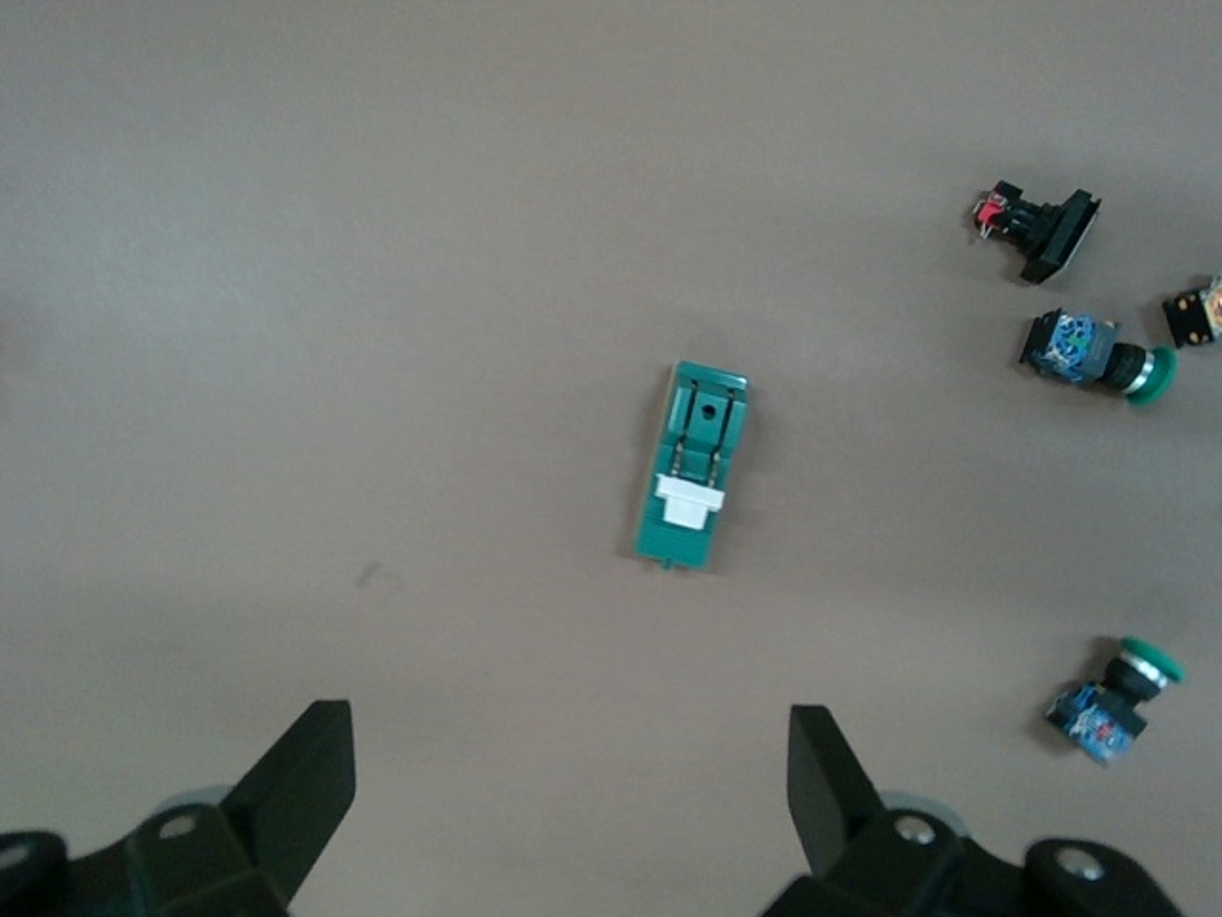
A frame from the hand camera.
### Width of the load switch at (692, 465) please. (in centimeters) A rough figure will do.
about 5 cm

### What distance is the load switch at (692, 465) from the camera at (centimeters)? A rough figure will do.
about 43 cm

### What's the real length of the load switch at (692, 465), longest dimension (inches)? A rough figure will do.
about 5 in

